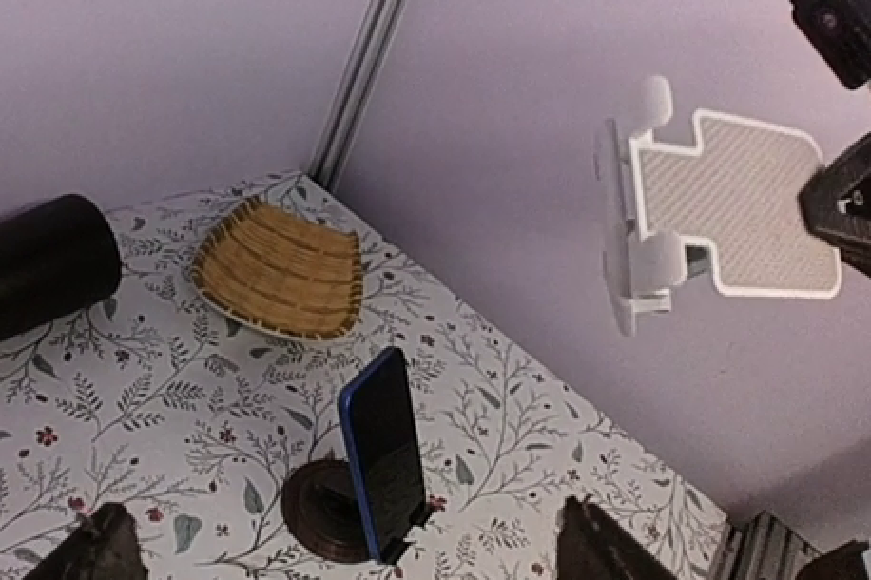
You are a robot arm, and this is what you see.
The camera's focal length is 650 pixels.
Increasing the gripper's distance from the blue-edged phone near 377,402 requires a lateral move to the left.
The sideways direction that takes the gripper toward the round dark phone stand near 322,514 is left.
Toward the blue-edged phone near 377,402, the round dark phone stand near 322,514 must move in the image in this vertical direction: up.
